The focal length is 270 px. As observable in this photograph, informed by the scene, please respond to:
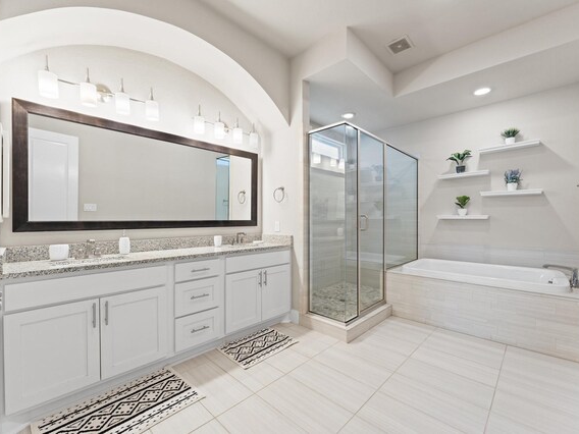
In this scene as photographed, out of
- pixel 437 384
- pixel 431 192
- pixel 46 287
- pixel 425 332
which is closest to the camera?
pixel 46 287

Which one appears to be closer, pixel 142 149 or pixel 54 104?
pixel 54 104

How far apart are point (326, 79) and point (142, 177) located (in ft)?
6.94

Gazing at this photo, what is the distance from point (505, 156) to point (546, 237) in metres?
1.07

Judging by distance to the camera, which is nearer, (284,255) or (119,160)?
(119,160)

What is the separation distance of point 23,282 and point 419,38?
3617 millimetres

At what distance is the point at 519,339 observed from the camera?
2.32 meters

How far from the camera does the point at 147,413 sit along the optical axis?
1.60 m

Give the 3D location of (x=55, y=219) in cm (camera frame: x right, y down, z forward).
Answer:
(-170, 2, 200)

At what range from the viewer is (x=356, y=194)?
2.76 meters

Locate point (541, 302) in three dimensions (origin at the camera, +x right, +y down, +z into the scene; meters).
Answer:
(2.15, 0.73, 2.24)

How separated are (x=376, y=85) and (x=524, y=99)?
187 centimetres

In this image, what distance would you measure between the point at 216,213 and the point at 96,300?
142 centimetres

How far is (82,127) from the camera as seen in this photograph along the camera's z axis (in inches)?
84.0

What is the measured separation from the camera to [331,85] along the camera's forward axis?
3021 mm

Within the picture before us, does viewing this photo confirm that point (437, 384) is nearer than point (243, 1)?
Yes

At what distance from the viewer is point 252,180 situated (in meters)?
3.28

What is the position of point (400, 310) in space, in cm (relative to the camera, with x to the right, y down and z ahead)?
(127, 107, 306)

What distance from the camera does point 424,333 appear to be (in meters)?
2.63

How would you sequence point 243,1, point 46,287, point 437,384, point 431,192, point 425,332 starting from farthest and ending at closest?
point 431,192
point 425,332
point 243,1
point 437,384
point 46,287

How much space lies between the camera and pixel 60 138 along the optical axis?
2.04 m

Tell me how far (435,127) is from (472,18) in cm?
166

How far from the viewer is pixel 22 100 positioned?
1.89 meters
